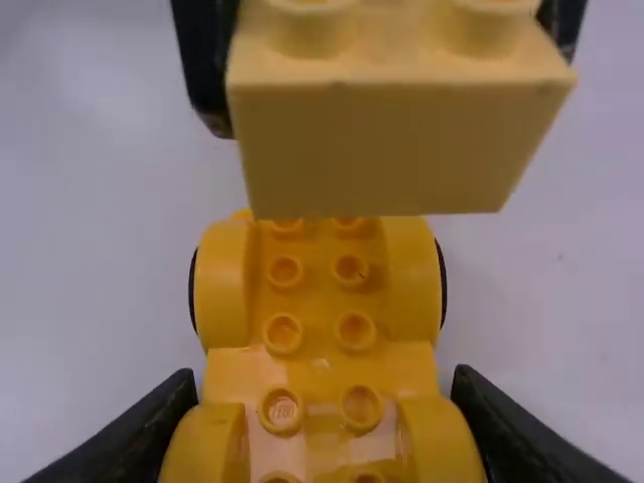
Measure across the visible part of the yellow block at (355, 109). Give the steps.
Real size ≈ 3.3 cm
Endpoints: (230, 109), (557, 109)
Size in the image = 557 - 230 = 327 px
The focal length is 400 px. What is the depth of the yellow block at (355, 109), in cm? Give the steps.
Depth = focal length × real size / size in the image = 400 × 3.3 / 327 = 4.0 cm
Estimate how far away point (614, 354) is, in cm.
10.7
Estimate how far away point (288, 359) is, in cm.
8.6
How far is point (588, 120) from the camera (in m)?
0.16
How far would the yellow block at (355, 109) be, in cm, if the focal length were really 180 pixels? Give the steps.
Depth = focal length × real size / size in the image = 180 × 3.3 / 327 = 1.8 cm
